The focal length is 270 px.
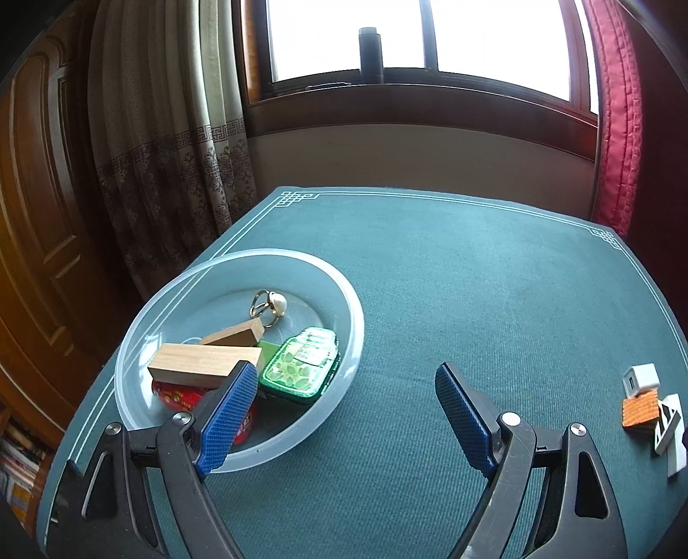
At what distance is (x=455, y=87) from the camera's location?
470 mm

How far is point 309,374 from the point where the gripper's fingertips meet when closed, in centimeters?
3.7

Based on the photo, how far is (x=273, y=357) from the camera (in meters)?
0.170

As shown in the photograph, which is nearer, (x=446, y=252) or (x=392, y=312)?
(x=392, y=312)

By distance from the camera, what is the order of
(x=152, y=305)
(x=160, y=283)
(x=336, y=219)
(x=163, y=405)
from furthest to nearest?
(x=160, y=283) → (x=336, y=219) → (x=152, y=305) → (x=163, y=405)

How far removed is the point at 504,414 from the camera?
6.9 cm

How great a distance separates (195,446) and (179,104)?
0.862 metres

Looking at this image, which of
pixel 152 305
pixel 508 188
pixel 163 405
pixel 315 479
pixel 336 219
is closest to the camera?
pixel 315 479

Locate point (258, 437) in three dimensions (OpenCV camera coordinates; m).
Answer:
(-0.058, 0.099, 0.153)

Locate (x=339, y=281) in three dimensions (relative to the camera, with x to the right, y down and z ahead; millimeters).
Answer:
(-3, -8, 223)

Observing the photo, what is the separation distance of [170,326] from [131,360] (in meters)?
0.065

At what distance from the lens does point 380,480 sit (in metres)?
0.129

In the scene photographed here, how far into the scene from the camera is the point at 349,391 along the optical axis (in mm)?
180

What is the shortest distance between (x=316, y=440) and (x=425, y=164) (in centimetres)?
67.8

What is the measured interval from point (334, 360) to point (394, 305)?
99 mm

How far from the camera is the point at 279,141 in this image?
68.5 cm

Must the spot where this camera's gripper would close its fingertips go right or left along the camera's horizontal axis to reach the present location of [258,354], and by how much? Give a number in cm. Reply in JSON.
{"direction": "left", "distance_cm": 5.7}

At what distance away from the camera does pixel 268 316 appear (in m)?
0.234

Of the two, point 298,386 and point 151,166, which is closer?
point 298,386

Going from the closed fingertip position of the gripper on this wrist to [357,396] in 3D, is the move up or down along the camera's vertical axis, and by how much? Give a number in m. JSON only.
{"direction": "down", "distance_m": 0.040}

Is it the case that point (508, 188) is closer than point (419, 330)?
No

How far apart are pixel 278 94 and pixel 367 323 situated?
31.87 inches

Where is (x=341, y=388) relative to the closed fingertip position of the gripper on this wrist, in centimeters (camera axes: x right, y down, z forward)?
(-0.1, 2.2, 1.6)

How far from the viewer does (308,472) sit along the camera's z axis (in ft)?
0.446

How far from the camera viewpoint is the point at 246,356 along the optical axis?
16.5 cm

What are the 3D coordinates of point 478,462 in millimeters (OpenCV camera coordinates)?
(43, 54, 62)

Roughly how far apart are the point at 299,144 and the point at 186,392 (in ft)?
2.375
